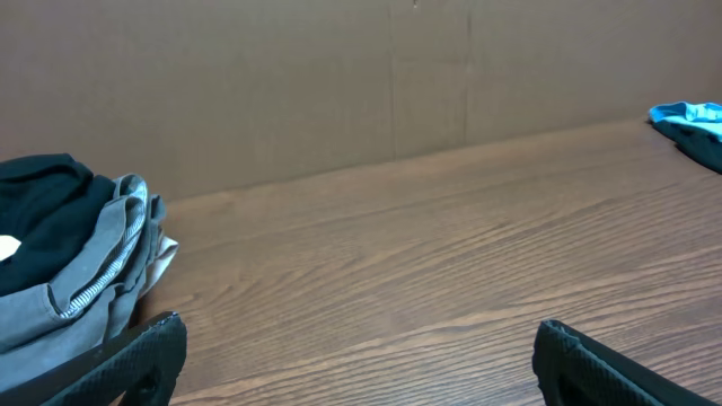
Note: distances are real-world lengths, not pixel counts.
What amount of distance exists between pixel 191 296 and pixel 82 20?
37.6 cm

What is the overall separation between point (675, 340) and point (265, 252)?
397 millimetres

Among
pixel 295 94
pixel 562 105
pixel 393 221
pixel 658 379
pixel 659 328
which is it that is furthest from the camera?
pixel 562 105

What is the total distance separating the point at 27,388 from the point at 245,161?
561 millimetres

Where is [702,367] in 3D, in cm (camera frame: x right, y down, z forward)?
(24.7, 11.8, 26.4)

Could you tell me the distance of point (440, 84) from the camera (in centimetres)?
62.9

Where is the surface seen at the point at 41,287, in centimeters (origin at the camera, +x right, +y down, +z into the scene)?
(-22.4, 5.8, 25.3)

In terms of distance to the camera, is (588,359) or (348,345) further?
(348,345)

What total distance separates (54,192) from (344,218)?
0.309 meters

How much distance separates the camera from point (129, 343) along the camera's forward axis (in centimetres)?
7.4

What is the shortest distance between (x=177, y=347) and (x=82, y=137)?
1.844ft

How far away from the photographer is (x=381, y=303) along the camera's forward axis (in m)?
0.348

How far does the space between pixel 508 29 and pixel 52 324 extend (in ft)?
2.310

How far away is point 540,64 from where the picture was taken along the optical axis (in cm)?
66.8

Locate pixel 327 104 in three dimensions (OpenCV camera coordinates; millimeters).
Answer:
(-55, -160, 588)

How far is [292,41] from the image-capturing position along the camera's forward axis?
0.532 m

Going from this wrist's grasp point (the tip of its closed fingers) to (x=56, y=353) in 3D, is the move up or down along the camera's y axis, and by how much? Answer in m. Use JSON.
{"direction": "down", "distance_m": 0.065}

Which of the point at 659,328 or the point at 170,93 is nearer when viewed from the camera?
the point at 659,328

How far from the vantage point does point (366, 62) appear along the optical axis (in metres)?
0.577

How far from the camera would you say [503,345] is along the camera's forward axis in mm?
295

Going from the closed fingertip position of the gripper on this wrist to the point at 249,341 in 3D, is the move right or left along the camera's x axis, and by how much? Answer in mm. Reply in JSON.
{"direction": "left", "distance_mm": 98}

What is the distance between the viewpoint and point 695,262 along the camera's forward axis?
1.184 feet

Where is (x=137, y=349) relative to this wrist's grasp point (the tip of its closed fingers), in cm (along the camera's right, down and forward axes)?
(-4.6, -0.4, -2.0)

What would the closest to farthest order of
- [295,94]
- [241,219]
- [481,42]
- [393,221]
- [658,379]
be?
[658,379], [393,221], [241,219], [295,94], [481,42]

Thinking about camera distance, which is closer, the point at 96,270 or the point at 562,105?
the point at 96,270

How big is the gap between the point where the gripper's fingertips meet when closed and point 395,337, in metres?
0.233

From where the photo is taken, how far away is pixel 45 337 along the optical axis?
0.248 metres
